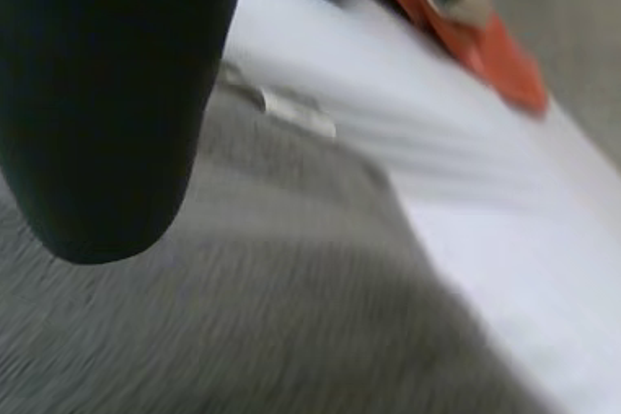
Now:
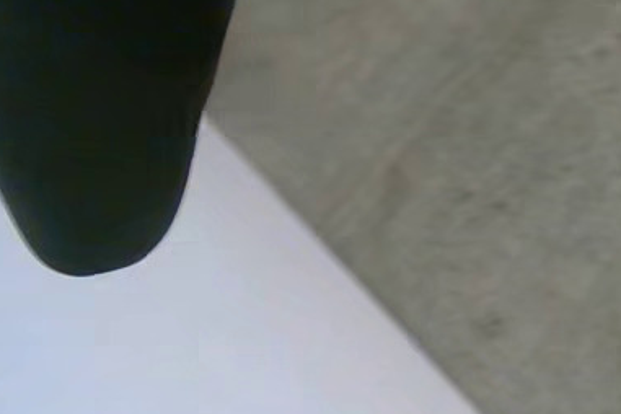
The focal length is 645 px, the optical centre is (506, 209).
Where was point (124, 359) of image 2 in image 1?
[612, 378]
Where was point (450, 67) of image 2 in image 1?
out of view
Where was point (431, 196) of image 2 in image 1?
out of view
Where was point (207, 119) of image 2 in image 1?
[564, 109]
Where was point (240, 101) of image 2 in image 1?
[596, 92]
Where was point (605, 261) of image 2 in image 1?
out of view
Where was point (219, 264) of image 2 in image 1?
out of view
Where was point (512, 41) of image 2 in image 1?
out of view
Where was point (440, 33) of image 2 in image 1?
out of view
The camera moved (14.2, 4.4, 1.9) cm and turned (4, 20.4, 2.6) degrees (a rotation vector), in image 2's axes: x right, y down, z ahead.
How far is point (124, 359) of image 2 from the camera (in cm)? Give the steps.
In image 1: (612, 378)
Lens distortion: small
Without the rotation = (612, 378) rotated by (-4, -20.4, -2.6) degrees = (389, 428)
Disparity in x = 389 - 124 = 265 px
Pixels from centre = 389 - 506 = -117 px
Depth = (focal length * move right - pixels from centre * move ahead) / disparity = (645 * 14.2 - (-117) * 1.9) / 265 = (9159 - (-222.3)) / 265 = 9381.3 / 265 = 35.4 cm
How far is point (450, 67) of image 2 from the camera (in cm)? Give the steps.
In image 1: out of view, so can't triangulate
Estimated depth ~ 70.1 cm
